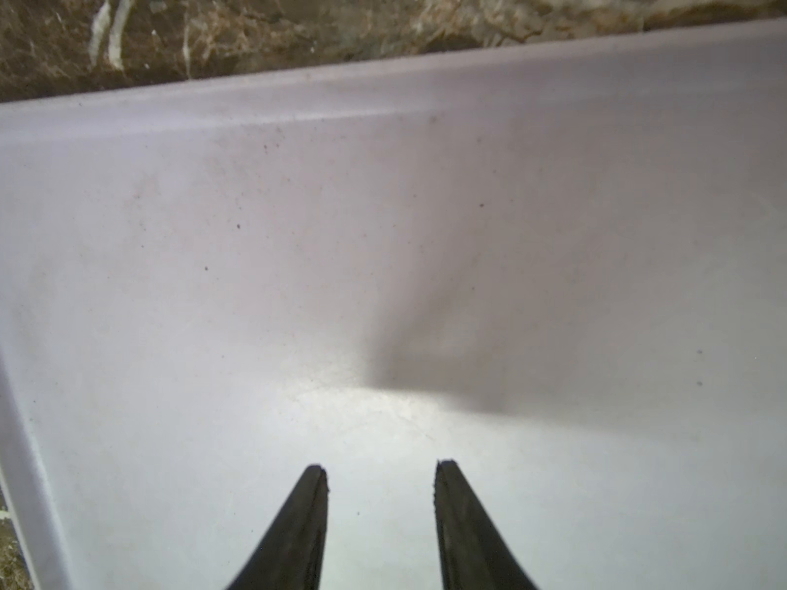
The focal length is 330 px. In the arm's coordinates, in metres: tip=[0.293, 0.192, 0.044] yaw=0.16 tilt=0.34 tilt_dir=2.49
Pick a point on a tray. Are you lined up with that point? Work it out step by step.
Tray: pixel (511, 261)
Going straight down, the gripper lands at: (396, 420)
Error right in the picture ~ 0.035 m
Error up in the picture ~ 0.056 m
Picture right, in the arm's axes = (cos(yaw), sin(yaw)) = (cos(0.16), sin(0.16)) = (0.987, 0.159)
Picture up, in the arm's axes = (-sin(yaw), cos(yaw)) = (-0.159, 0.987)
Move = error right * picture right + error up * picture up = 0.035 * (0.987, 0.159) + 0.056 * (-0.159, 0.987) = (0.026, 0.061) m
Goal = tip + move = (0.293, 0.192) + (0.026, 0.061) = (0.319, 0.253) m
Distance to move = sqrt(0.026**2 + 0.061**2) = 0.066 m
Lined up (within 0.02 m)? 0.066 >= 0.02, so no
